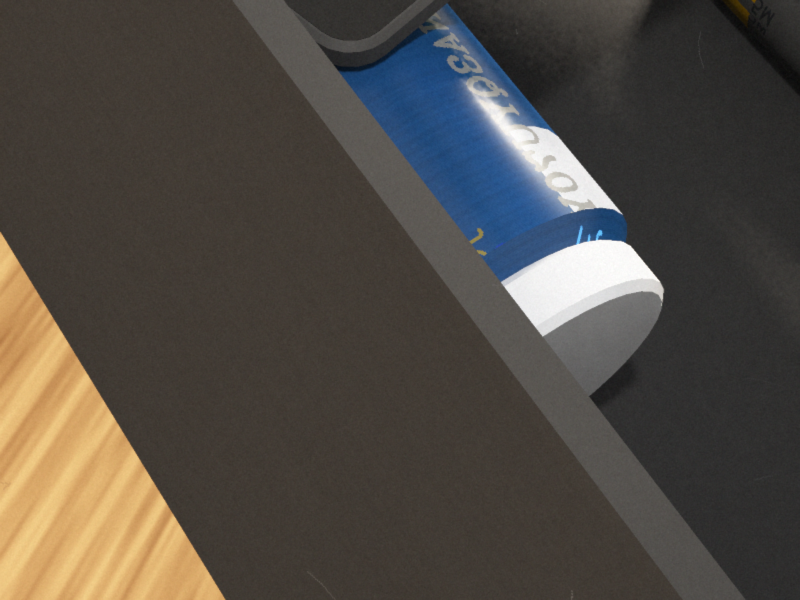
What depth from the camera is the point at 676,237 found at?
439 mm

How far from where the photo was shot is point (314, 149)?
0.239 m

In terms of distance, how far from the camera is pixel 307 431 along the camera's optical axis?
10.45 inches

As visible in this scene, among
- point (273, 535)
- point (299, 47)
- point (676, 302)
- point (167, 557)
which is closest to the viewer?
point (299, 47)

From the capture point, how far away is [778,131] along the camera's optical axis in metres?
0.496

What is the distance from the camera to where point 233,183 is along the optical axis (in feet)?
0.859

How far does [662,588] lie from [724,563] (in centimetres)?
17.0

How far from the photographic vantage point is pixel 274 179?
25.1 centimetres

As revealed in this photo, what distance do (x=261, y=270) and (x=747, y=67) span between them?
305 mm

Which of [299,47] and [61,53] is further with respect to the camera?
[61,53]

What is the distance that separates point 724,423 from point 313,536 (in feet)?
0.537

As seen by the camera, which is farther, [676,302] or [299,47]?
[676,302]

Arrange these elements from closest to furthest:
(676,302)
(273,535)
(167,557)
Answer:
(273,535), (167,557), (676,302)

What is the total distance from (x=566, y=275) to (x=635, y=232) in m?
0.144

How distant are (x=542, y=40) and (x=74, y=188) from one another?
0.704 feet

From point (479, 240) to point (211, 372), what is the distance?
0.062m

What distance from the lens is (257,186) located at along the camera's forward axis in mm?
256

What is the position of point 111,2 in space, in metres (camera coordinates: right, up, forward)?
(-0.057, 0.059, 0.278)

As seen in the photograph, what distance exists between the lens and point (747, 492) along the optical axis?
0.383m

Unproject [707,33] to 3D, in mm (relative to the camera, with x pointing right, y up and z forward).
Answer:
(113, 98, 519)

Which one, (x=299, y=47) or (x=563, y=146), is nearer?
(x=299, y=47)

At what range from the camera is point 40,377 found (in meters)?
0.328

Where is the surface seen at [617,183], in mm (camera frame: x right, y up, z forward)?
(69, 37, 445)
